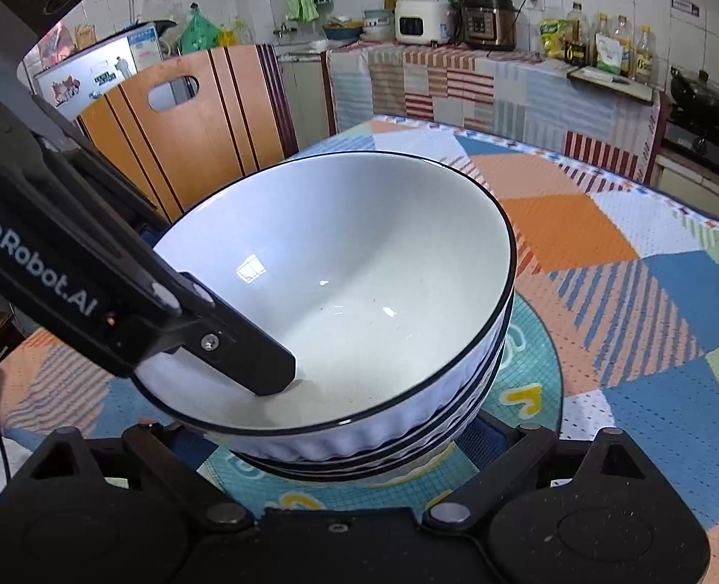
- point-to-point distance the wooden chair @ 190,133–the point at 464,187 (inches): 25
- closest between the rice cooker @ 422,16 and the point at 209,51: point at 209,51
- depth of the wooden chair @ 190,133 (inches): 23
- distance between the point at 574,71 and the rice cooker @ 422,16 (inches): 27
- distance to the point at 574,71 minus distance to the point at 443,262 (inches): 30
